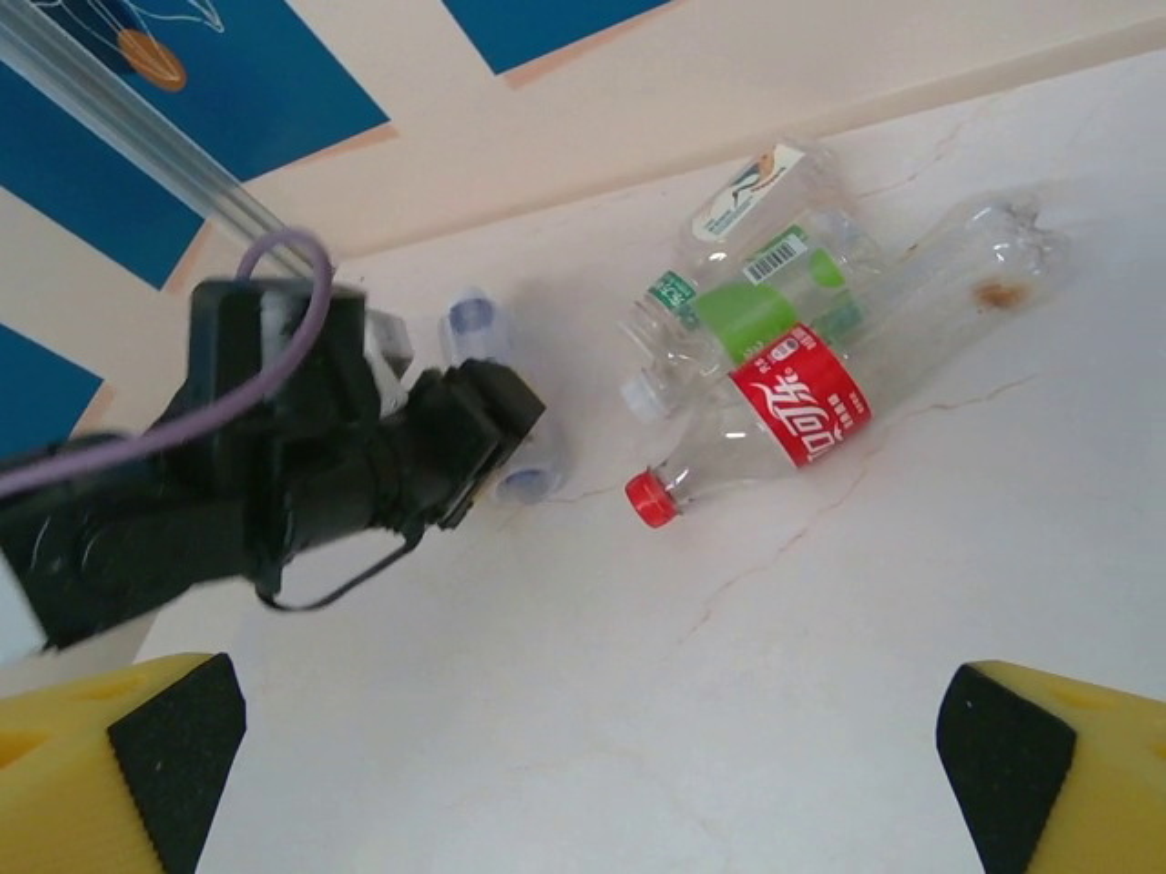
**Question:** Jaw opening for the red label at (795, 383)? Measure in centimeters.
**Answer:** 4.5 cm

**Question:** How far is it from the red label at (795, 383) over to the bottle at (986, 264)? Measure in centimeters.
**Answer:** 11.8 cm

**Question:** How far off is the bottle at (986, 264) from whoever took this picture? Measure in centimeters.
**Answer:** 35.6 cm

